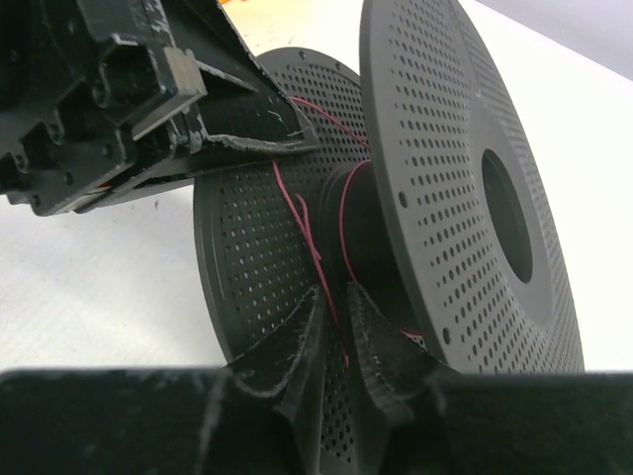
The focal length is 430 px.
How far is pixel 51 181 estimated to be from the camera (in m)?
0.11

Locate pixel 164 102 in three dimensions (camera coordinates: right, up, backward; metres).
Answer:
(-0.030, 0.027, -0.087)

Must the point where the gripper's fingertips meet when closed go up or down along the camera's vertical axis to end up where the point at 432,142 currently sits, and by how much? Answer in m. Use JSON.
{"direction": "up", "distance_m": 0.046}

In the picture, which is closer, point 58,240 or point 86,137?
point 86,137

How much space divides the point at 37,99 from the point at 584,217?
36.3 centimetres

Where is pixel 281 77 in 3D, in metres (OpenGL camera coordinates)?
(-0.014, 0.066, -0.177)

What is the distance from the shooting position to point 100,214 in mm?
265

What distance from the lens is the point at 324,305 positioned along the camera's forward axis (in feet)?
0.43

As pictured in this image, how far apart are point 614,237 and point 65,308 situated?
1.259ft

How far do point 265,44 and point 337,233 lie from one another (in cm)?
27.4

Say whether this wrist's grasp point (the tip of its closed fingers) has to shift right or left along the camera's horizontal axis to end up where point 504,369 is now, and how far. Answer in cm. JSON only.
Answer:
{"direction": "right", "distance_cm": 4.9}

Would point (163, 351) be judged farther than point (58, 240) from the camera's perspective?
No

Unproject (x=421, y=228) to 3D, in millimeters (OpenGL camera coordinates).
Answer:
(26, 2, -102)

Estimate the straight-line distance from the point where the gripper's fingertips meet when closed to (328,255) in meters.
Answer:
0.02

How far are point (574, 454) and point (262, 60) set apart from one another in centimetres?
17.1

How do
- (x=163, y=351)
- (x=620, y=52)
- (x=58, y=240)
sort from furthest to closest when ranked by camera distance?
(x=620, y=52)
(x=58, y=240)
(x=163, y=351)

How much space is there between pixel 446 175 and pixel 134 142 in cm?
8.2

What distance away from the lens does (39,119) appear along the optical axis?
0.320ft

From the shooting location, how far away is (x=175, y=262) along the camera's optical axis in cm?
25.6

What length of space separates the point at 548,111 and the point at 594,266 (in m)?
0.17

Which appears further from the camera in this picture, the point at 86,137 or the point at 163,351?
the point at 163,351

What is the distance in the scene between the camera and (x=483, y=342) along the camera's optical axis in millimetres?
113

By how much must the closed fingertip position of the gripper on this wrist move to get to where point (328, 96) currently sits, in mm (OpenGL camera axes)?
(-1, 85, -51)

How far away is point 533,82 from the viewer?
0.42 m

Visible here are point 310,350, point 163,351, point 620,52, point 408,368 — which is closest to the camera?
point 408,368

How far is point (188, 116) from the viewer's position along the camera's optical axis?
0.11m

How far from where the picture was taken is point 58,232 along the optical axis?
25.5 cm
